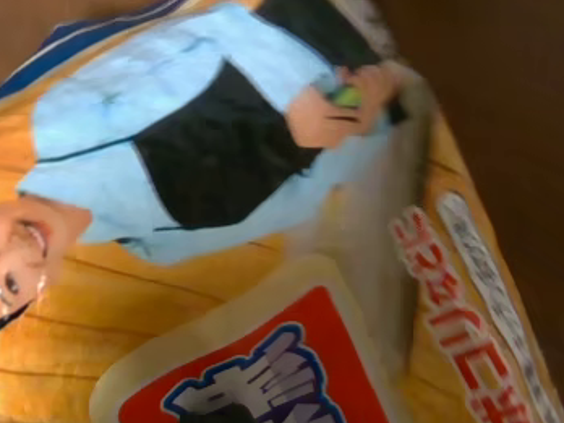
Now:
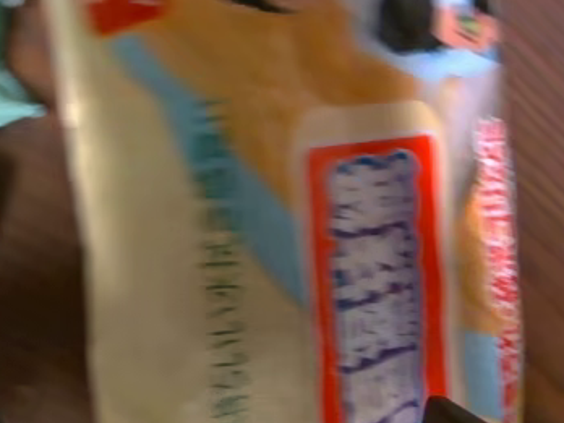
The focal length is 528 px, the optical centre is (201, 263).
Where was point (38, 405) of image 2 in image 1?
out of view
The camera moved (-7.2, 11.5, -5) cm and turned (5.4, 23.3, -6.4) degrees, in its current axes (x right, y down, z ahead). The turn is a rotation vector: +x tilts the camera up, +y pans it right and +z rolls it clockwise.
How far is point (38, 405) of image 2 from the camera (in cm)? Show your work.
In image 1: out of view, so can't triangulate
Estimated depth ≈ 13.0 cm
